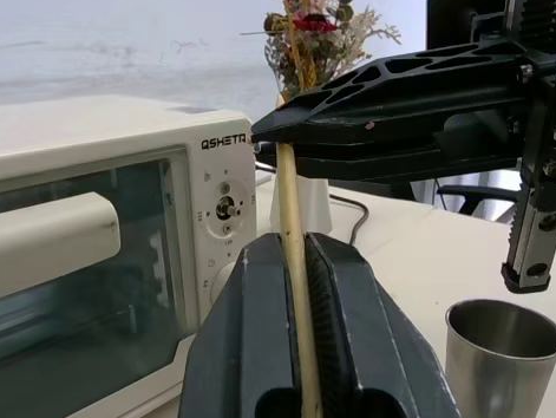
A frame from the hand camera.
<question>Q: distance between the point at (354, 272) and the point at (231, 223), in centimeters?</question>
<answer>20.9 centimeters</answer>
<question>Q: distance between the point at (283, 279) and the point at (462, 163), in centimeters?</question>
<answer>7.8 centimeters</answer>
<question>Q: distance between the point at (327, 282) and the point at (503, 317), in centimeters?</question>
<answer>26.9 centimeters</answer>
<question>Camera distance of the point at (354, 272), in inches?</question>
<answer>3.0 inches</answer>
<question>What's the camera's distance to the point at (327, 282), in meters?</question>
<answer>0.075 meters</answer>
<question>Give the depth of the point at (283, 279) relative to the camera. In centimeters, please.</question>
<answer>7.5 centimeters</answer>
